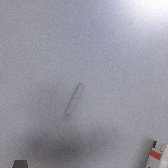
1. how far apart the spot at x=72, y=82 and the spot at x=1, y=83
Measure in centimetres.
6.6
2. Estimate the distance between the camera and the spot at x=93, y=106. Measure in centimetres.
20.0
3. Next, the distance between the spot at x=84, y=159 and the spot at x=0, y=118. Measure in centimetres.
8.6
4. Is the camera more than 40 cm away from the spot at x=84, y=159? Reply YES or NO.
NO
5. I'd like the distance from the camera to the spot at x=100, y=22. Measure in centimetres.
20.9
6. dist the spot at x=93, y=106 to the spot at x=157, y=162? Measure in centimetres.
7.6
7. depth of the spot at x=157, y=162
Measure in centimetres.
18.6
